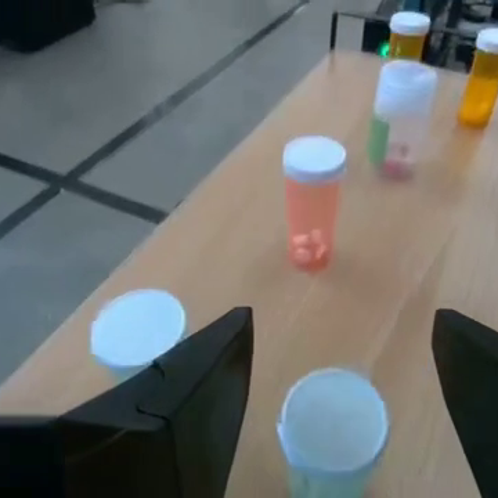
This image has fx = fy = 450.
Does the pink bottle at column 311, row 201 miss out on being the more distant of it and the pale teal bottle at column 334, row 423 from the lens?
A. yes
B. no
B. no
Plotting raw top-origin pixel (x, y) centers on a standard y-up chart, which point sits nearer the chart's top, the pale teal bottle at column 334, row 423 or the pink bottle at column 311, row 201?
A. the pink bottle
B. the pale teal bottle
B. the pale teal bottle
If one sentence says the pale teal bottle at column 334, row 423 is not left of centre and another says the pale teal bottle at column 334, row 423 is not right of centre, which sentence is correct, the second or the first?
A. the first
B. the second
A. the first
Viewing this photo on a small screen that starts at the top and scrolls down, which of the pale teal bottle at column 334, row 423 or the pink bottle at column 311, row 201 comes into view last?
A. the pink bottle
B. the pale teal bottle
B. the pale teal bottle
In the OpenGL convention, where the camera looks down the negative z axis, which object has a z value nearer to zero, the pink bottle at column 311, row 201 or the pale teal bottle at column 334, row 423?
A. the pale teal bottle
B. the pink bottle
A. the pale teal bottle
